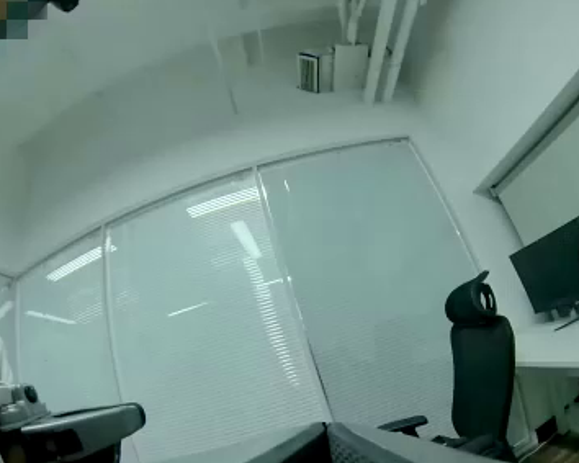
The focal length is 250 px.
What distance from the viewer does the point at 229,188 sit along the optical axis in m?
1.858

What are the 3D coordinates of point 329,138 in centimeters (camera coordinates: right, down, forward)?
(30.9, -76.8, 203.8)

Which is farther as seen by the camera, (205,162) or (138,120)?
(138,120)

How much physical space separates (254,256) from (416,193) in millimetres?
1246

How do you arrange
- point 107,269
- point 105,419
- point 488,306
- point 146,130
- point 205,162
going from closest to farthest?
point 105,419
point 488,306
point 107,269
point 205,162
point 146,130

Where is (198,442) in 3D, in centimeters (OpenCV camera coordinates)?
(-56.8, 114.0, 105.0)

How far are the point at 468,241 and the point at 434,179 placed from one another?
0.567m

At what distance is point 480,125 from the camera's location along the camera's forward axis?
151.7cm

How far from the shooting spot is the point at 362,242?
1.561 meters

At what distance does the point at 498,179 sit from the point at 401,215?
34.22 inches

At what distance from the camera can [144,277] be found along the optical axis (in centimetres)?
158.3

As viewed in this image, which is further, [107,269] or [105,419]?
[107,269]

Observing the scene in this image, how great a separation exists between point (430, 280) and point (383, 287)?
332mm

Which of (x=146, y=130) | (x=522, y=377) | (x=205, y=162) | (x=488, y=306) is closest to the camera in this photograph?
(x=488, y=306)

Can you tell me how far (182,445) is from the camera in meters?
1.044

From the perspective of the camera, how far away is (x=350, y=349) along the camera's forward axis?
4.072ft

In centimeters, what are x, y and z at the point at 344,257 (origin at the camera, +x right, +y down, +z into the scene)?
(34.0, 15.6, 152.1)

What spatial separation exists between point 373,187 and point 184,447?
2.107 meters

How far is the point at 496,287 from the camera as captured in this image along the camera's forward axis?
131.9 centimetres

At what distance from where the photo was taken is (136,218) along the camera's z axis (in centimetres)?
183.4

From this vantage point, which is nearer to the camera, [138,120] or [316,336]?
[316,336]

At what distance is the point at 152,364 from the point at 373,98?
275.5 cm

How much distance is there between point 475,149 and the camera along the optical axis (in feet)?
5.303
